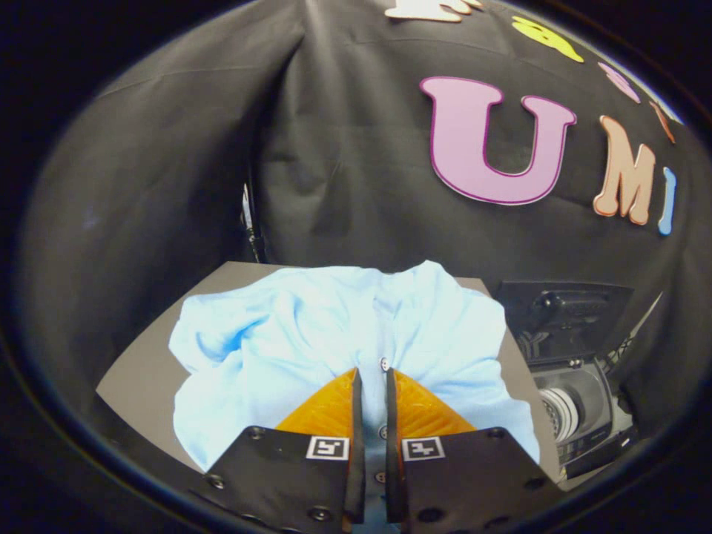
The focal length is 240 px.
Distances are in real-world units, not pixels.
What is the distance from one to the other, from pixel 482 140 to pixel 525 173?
0.113m

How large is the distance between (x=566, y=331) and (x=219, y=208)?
2.230 ft

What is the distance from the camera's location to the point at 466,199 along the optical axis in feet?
1.403

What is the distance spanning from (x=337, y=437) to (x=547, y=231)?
1.861 ft

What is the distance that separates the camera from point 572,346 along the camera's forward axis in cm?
31.5

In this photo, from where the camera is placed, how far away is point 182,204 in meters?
0.299

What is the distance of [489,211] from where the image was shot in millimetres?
427

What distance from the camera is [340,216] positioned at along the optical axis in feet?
1.603

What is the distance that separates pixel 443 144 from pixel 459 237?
0.226 metres

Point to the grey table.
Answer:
(140, 378)

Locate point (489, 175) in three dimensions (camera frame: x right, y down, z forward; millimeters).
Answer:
(248, -206, 384)

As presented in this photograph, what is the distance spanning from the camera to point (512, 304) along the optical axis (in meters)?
0.296

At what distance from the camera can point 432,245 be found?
0.502m

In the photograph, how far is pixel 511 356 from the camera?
0.174m

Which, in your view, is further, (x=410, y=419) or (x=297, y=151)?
(x=297, y=151)

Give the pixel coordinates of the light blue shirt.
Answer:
[318,334]

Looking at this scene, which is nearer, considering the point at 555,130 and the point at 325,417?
the point at 325,417

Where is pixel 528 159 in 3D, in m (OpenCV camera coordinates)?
(0.325, -0.248, 0.339)

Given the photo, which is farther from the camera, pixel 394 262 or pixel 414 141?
pixel 394 262
